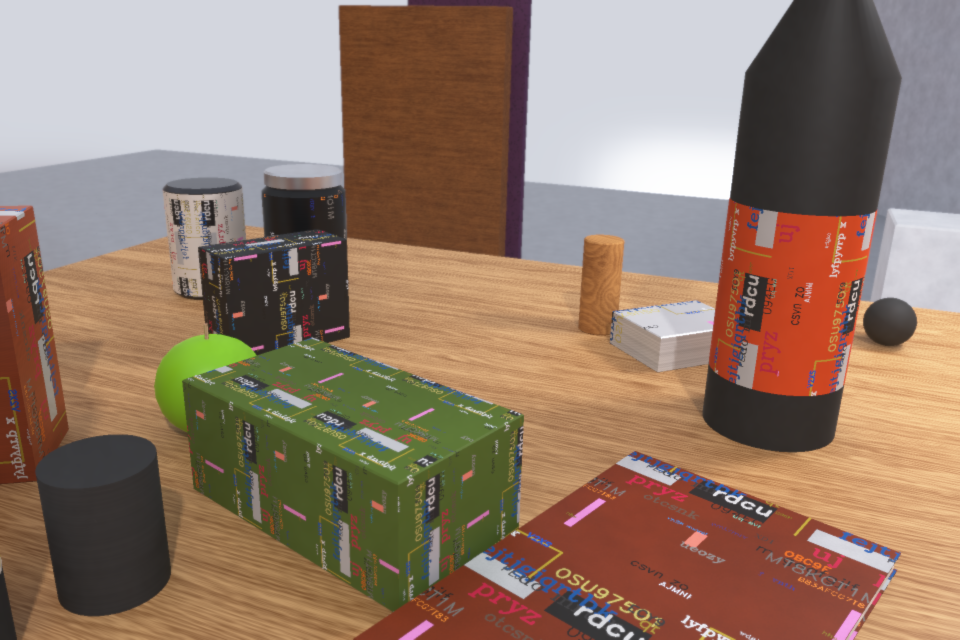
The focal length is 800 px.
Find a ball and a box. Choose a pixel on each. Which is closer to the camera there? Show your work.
Ball: at (890, 321), depth ≈ 68.8 cm
Box: at (356, 464), depth ≈ 35.5 cm
Comparison: 35.5 < 68.8
Answer: box
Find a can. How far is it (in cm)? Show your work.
Pixel: (200, 225)
Edge pixels: (168, 240), (245, 235)
Size in pixels = √((245 - 168)² + (240 - 235)²) = 77 px
Real size ≈ 7.1 cm
Depth = focal length × real size / size in pixels = 800 × 7.1 / 77 = 73.8 cm
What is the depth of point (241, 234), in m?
0.794
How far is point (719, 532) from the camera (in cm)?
41.2
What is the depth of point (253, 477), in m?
0.414
